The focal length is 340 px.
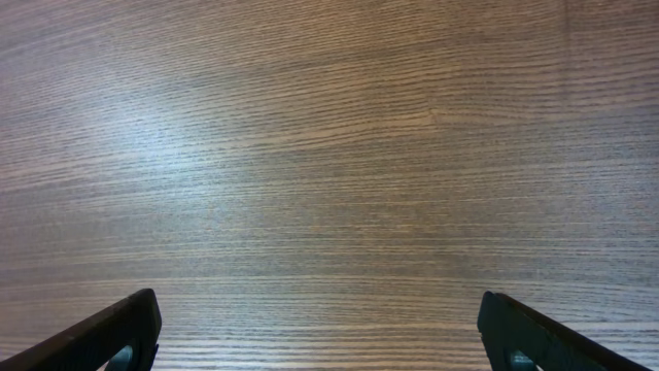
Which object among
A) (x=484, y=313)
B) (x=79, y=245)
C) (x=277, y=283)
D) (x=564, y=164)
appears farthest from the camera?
(x=79, y=245)

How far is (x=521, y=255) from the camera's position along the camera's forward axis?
195 mm

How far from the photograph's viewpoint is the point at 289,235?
8.75 inches

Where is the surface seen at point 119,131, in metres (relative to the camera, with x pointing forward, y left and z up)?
(0.244, 0.152, 0.039)

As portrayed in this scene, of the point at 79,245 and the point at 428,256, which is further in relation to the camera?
the point at 79,245

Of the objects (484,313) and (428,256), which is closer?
(484,313)

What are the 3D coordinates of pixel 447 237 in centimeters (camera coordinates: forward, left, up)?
(20.3, -7.4, -3.2)

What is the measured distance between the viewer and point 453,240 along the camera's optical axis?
0.20 meters

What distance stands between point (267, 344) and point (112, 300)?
4.95 inches

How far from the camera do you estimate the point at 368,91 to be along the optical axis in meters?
0.21

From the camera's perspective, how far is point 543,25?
18.8 centimetres

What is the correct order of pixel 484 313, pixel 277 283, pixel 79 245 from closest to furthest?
pixel 484 313
pixel 277 283
pixel 79 245

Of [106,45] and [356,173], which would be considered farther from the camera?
[106,45]

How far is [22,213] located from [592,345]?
357 mm

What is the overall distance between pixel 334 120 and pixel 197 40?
11.1 centimetres

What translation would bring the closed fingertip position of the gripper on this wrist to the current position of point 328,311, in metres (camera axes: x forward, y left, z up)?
(0.125, -0.002, -0.049)

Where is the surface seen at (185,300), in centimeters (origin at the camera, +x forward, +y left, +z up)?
(24.0, 10.1, -8.3)

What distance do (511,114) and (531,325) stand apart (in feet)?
0.50

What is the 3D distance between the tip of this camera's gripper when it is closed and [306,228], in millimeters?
126

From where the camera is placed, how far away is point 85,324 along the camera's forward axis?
70 mm

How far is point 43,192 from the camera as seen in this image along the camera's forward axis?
0.26m

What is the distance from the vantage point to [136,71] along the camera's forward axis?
23.9 cm

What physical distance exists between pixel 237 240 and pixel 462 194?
0.15 meters

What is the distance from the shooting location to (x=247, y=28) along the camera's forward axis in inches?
8.72

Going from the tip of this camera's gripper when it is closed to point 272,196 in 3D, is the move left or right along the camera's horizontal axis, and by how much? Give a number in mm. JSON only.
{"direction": "left", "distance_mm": 36}

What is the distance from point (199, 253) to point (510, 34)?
0.794 feet

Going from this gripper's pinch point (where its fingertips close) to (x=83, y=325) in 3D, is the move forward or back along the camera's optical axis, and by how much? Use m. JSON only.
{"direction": "back", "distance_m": 0.025}
